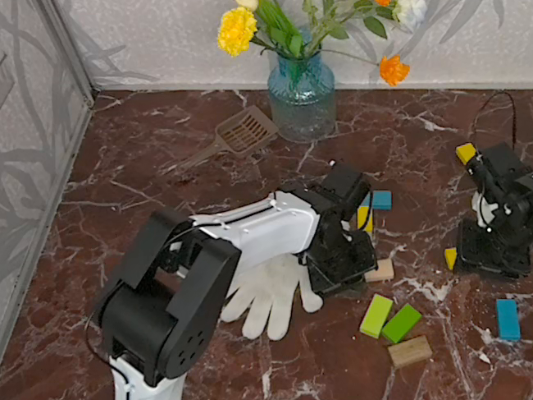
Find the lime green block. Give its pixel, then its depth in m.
(379, 308), 0.925 m
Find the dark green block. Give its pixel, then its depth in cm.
(400, 326), 90.7 cm
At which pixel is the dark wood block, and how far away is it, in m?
(415, 350), 0.882 m
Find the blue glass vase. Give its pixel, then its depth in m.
(304, 113), 1.068 m
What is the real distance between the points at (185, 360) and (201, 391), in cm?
36.6
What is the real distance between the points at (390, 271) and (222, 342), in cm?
27.8
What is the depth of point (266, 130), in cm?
115.1
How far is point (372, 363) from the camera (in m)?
0.883
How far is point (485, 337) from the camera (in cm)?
90.9
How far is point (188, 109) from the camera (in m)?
1.207
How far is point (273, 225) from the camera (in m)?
0.651
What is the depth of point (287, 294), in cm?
94.6
